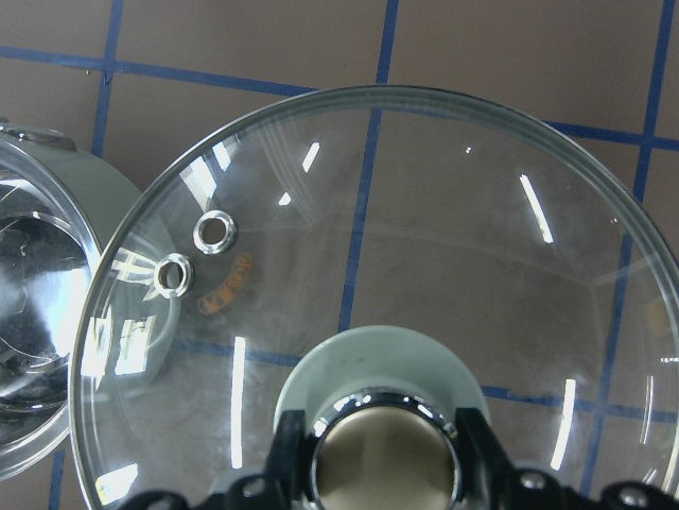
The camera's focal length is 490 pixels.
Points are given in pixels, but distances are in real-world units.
- the spot at (321, 16) ↔ the spot at (541, 189) distance: 291 mm.
- camera depth of the spot at (414, 375): 154 mm.
- camera depth of the spot at (373, 444): 132 mm.
- farther from viewpoint the spot at (52, 173) vs the spot at (516, 456): The spot at (516, 456).
